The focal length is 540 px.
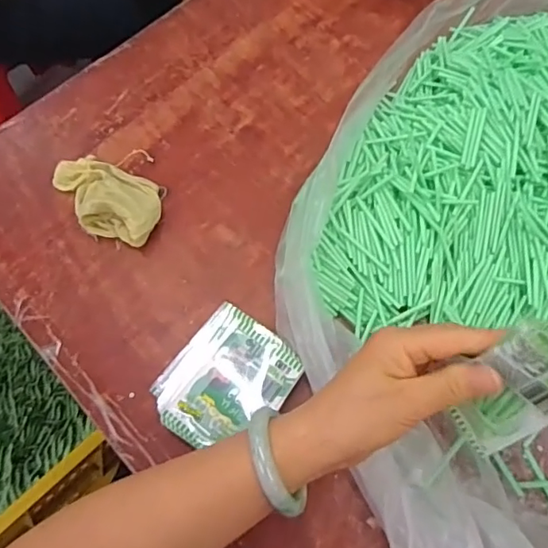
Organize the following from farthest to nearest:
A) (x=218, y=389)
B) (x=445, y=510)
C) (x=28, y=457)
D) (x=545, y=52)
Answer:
(x=28, y=457), (x=545, y=52), (x=218, y=389), (x=445, y=510)

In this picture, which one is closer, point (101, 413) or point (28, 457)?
point (101, 413)

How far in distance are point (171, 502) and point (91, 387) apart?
145mm

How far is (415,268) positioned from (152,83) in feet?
1.09

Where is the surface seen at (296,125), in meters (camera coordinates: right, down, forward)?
(0.023, -0.151, 0.547)

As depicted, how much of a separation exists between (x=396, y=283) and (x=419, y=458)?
145mm

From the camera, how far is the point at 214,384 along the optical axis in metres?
0.43

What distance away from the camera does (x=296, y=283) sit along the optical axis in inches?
17.50

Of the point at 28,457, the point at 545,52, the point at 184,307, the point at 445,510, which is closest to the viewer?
the point at 445,510

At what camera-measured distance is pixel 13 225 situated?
508 millimetres

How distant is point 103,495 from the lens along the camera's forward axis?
0.35 metres

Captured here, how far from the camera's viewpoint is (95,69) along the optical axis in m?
0.57

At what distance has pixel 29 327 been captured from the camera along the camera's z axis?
1.553 feet

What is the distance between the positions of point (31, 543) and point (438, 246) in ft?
1.24

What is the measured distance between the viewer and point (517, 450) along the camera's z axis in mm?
430

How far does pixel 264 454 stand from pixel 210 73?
0.41 meters

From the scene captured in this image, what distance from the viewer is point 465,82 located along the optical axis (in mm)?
508

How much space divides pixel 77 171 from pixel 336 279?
0.27 meters

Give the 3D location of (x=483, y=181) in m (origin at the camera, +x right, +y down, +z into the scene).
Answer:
(0.182, -0.080, 0.468)

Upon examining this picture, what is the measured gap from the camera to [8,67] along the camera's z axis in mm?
920

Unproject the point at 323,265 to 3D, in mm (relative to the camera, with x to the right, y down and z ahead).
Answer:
(43, -7, 472)

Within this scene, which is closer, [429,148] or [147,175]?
[429,148]

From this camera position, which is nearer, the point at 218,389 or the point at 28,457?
the point at 218,389
